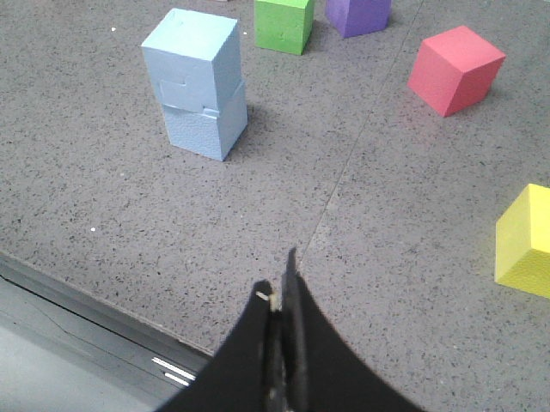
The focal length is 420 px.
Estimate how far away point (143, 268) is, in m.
0.351
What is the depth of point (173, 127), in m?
0.410
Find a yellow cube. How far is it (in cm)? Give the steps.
Pixel: (522, 269)
Edges: (522, 190), (522, 290)
Span in pixels = 290 - 190 = 100 px
Physical span ≈ 8.0 cm
Distance = focal length × physical span / span in pixels = 420 × 8.0 / 100 = 33.6 cm
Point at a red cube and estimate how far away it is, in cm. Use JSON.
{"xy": [457, 64], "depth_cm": 42.5}
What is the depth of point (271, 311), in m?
0.096
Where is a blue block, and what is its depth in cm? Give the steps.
Pixel: (192, 51)
Edges: (145, 62), (239, 58)
Span in pixels = √((239 - 145)² + (62 - 58)²) = 94 px
Physical span ≈ 8.0 cm
Distance = focal length × physical span / span in pixels = 420 × 8.0 / 94 = 35.7 cm
